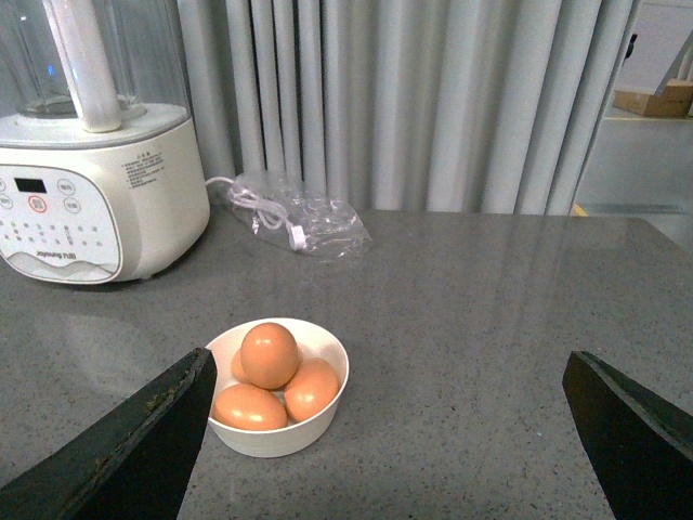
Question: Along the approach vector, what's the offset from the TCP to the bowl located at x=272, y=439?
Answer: 11.4 centimetres.

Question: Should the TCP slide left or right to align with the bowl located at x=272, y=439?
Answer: Left.

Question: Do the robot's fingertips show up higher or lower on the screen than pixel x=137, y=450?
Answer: Higher.

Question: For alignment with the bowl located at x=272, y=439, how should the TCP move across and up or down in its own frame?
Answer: Left: 5.8 centimetres, down: 17.4 centimetres.

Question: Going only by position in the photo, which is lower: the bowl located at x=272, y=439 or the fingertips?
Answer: The bowl located at x=272, y=439.

